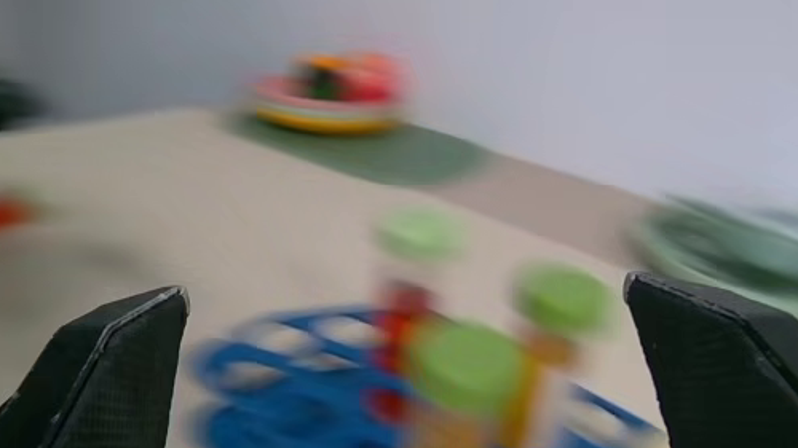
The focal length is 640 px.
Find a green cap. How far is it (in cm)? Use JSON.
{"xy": [466, 365], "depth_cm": 18.6}
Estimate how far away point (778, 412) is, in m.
0.066
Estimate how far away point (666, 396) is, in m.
0.089
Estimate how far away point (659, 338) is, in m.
0.092
